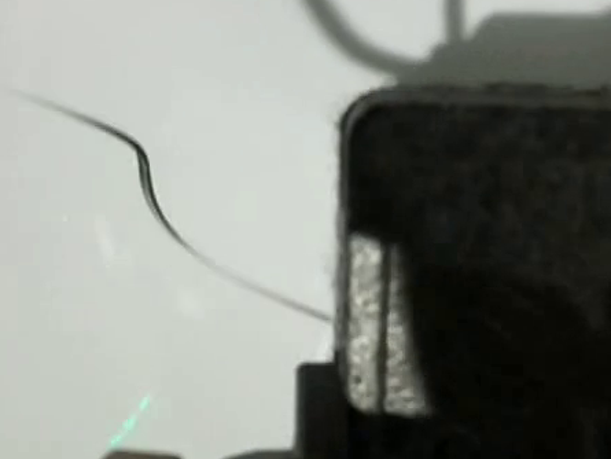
Query: I'd like the distance from the camera to the dark block at (526, 195). Give it in metres. Digits only.
Result: 0.163
Query: In this picture, how far from the camera is the black block at (518, 278) in metres? Digits only.
Result: 0.159
Query: Estimate the distance from the camera to the surface at (449, 308). Give it in metres. Digits only.
Result: 0.159
Query: How far into the scene is the surface at (597, 164), counting from the camera in metres? Digits only.
Result: 0.161
Query: Along the viewing direction, how far away is the surface at (549, 327) in metres? Digits only.
Result: 0.158
